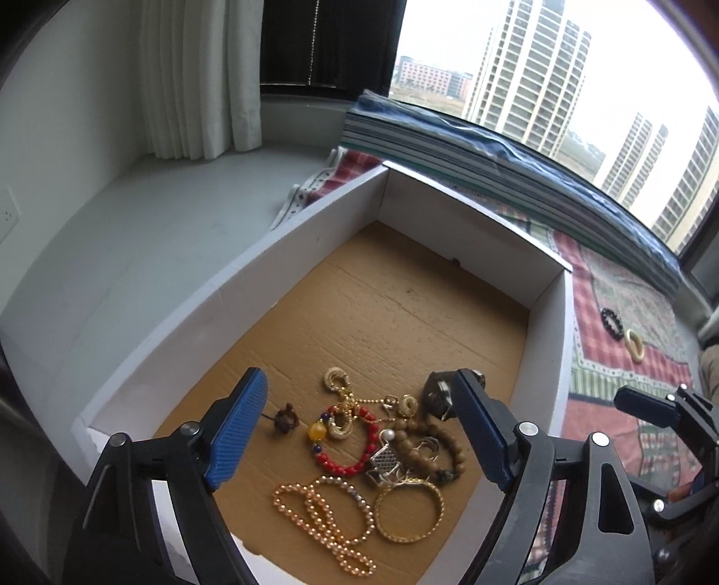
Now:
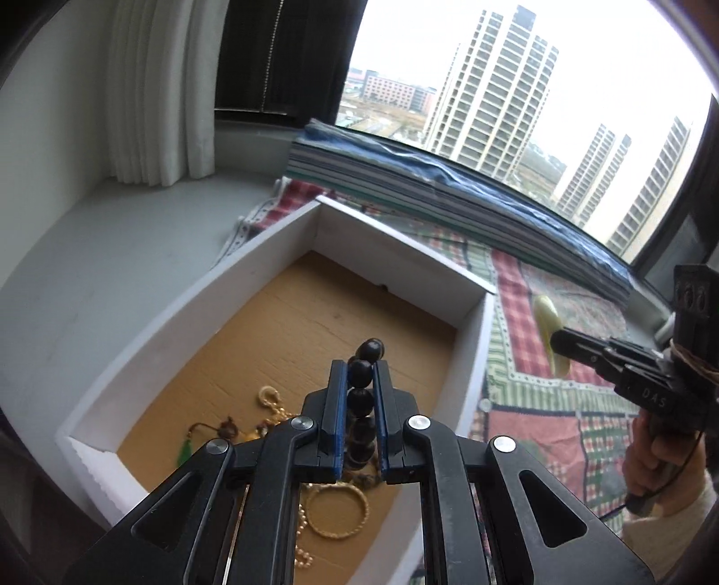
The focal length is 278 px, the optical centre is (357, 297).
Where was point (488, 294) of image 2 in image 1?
[566, 273]
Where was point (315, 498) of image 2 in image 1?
[386, 497]
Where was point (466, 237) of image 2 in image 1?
[529, 217]
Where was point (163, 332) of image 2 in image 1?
[212, 302]
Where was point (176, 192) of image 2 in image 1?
[221, 165]
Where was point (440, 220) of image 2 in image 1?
[502, 197]
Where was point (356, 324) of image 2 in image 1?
[430, 300]
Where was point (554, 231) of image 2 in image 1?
[612, 215]
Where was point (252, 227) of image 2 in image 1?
[310, 195]
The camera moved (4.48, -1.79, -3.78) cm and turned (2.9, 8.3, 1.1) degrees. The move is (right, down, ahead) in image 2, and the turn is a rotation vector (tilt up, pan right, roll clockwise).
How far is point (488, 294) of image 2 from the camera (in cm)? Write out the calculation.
In image 1: (566, 273)
Lens distortion: too large to triangulate
Depth by eye ≈ 37.0 cm
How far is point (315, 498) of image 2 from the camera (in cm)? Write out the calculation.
In image 1: (386, 497)
Lens distortion: too large to triangulate
Depth by eye ≈ 23.3 cm
